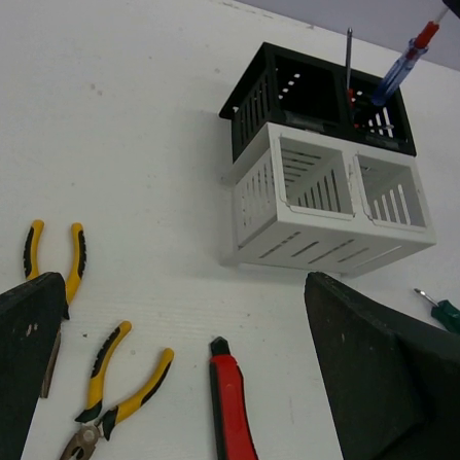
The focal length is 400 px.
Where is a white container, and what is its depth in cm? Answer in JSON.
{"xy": [348, 227], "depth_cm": 36.9}
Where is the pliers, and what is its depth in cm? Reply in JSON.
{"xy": [80, 447], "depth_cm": 34.0}
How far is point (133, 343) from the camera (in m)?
0.394
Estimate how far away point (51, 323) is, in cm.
13.8
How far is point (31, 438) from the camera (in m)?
0.337
